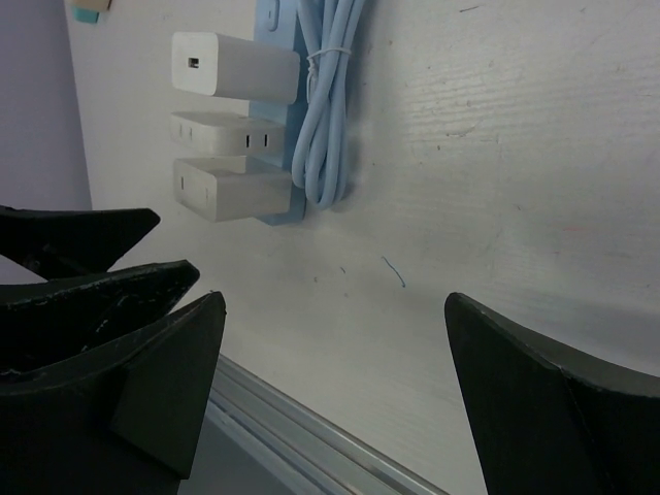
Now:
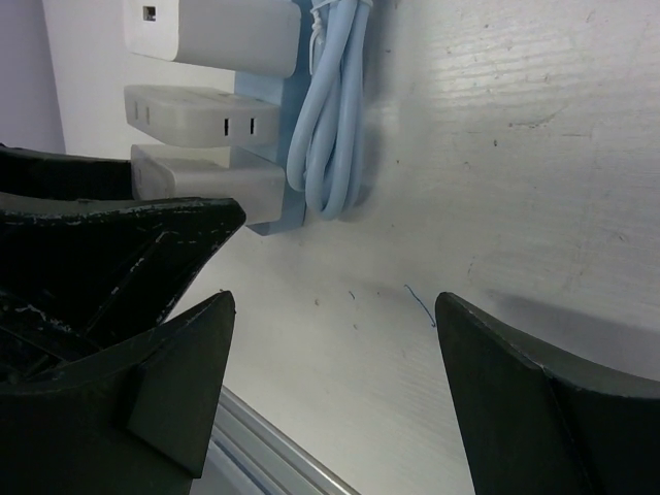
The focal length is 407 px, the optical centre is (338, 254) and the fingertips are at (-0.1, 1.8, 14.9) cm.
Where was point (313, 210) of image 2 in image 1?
[312, 202]
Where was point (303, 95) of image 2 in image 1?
[302, 118]
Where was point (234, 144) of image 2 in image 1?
[249, 155]
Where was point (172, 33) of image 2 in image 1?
[212, 78]
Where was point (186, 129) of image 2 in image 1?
[218, 143]
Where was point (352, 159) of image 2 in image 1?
[339, 165]
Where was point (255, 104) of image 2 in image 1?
[266, 124]
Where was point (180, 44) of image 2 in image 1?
[218, 85]
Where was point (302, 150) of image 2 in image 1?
[302, 158]
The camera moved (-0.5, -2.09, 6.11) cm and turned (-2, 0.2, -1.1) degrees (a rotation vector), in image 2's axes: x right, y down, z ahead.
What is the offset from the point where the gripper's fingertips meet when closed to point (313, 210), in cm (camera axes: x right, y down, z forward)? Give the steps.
In image 1: (312, 202)
Lens distortion: small
Corrected for the turn = (312, 202) rotated by (2, -0.2, 1.1) degrees = (312, 187)
Shift in y = 187 - 210 = -23 px
Pixels from centre = 187 - 254 = -67 px
Depth = (focal length * move down - pixels from centre * move ahead) / shift = (407 * (-2.09) - (-67) * 6.11) / (-23) = (-850.63 - (-409.37)) / (-23) = -441.26 / (-23) = 19.2 cm
Right of the camera = (x - centre x) * depth / focal length = (313 - 338) * 19.2 / 407 = -1.2 cm
Down from the camera = (y - centre y) * depth / focal length = (210 - 254) * 19.2 / 407 = -2.1 cm
Offset = (right, down, depth) - fingertips = (-1.2, -2.1, 19.2) - (-0.1, 1.8, 14.9) = (-1.1, -3.9, 4.3) cm
Is that point where the fingertips would close? no
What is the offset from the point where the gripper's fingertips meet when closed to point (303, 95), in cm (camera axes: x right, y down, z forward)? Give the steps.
In image 1: (302, 118)
Lens distortion: small
Corrected for the turn = (302, 118) rotated by (2, -0.2, 1.1) degrees = (303, 101)
Shift in y = 101 - 95 = 6 px, too small to triangulate
Depth by eye: about 19.0 cm
Right of the camera = (x - centre x) * depth / focal length = (303 - 338) * 19.0 / 407 = -1.6 cm
Down from the camera = (y - centre y) * depth / focal length = (95 - 254) * 19.0 / 407 = -7.4 cm
Offset = (right, down, depth) - fingertips = (-1.6, -7.4, 19.0) - (-0.1, 1.8, 14.9) = (-1.5, -9.2, 4.1) cm
Is that point where the fingertips would close? no
